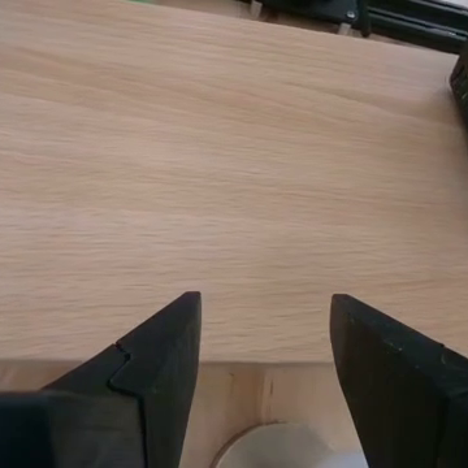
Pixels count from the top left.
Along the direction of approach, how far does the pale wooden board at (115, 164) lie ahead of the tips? Around 8.9cm forward.
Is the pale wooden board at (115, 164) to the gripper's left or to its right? Left, no doubt.
